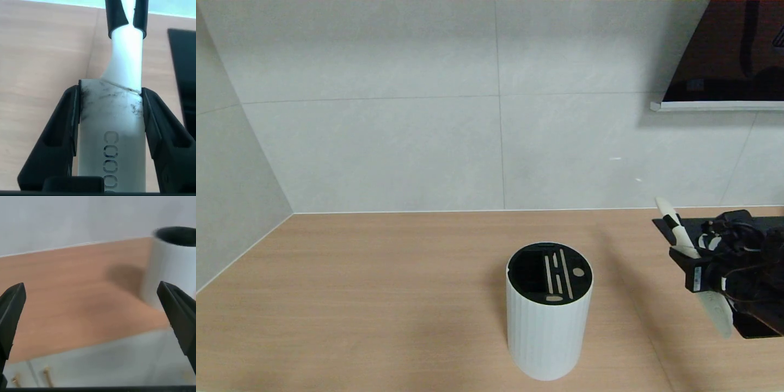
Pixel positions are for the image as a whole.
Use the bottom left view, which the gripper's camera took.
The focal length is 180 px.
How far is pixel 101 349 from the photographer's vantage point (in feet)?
1.593

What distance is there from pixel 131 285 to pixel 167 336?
0.667 feet

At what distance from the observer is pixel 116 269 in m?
0.722

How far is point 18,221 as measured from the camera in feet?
2.427

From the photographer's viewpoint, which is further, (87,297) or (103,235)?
(103,235)

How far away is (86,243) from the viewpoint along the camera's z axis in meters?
0.920

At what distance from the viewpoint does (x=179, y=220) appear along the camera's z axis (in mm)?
1038

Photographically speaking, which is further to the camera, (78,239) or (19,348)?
(78,239)

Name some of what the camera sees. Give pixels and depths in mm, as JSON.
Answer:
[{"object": "holder", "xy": [176, 267], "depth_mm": 447}]

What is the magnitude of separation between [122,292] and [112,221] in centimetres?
46.5

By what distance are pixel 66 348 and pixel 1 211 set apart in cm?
64.0

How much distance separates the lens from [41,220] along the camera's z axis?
0.772 m

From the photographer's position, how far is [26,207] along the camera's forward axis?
0.721 m

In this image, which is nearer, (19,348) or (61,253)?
(19,348)

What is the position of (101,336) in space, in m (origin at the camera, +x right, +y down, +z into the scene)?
(0.008, 0.109, 0.450)

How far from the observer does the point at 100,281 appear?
0.646 metres

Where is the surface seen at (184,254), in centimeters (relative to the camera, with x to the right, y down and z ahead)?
(19.7, -9.2, 42.5)

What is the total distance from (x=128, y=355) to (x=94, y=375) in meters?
0.135
